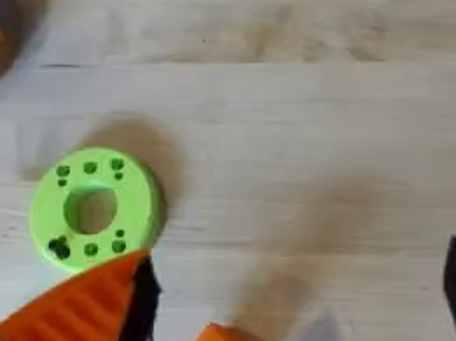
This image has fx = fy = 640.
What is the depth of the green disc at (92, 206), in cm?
44.5
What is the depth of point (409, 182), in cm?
43.2
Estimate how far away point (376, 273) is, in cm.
42.0
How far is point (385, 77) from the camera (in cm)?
45.3
